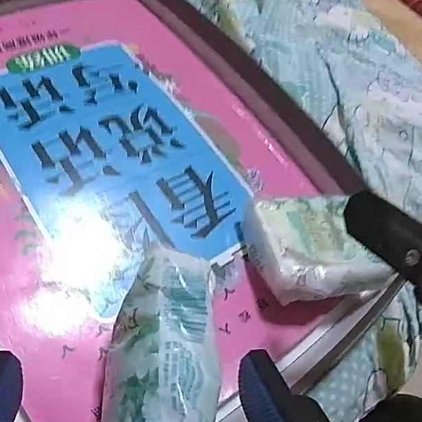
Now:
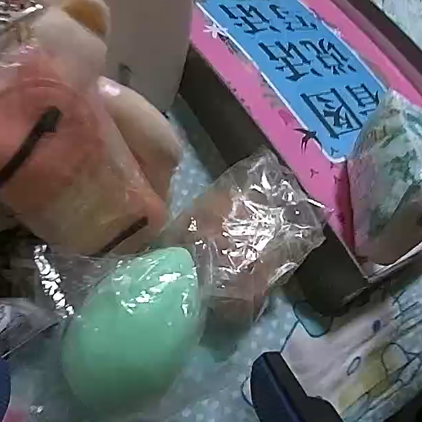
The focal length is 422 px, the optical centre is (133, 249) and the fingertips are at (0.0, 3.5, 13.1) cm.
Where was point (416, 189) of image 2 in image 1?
out of view
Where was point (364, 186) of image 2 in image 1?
[107, 395]
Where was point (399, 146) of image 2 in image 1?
[142, 357]
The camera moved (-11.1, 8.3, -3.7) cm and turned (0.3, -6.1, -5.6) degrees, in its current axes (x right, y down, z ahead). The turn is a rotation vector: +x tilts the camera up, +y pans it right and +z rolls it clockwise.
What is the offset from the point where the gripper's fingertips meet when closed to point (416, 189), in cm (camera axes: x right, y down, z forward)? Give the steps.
Same point in image 1: out of view, so can't triangulate
Depth ≈ 14.6 cm
Right of the camera ≈ 11.8 cm
Down from the camera ≈ -2.5 cm
Offset = (right, down, depth) - fingertips = (11.8, -2.5, 14.6) - (0.0, 3.5, 13.1) = (11.8, -6.0, 1.5) cm
Would closing now pinch that exact spot? no
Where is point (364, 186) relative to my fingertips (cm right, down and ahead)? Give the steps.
Same point in image 1: (107, 395)
Lens distortion: too large to triangulate
Depth ≈ 18.1 cm
Right of the camera ≈ 11.2 cm
Down from the camera ≈ -3.0 cm
Offset = (right, down, depth) - fingertips = (11.2, -3.0, 18.1) - (0.0, 3.5, 13.1) = (11.2, -6.5, 5.0) cm
Would closing now pinch that exact spot? no
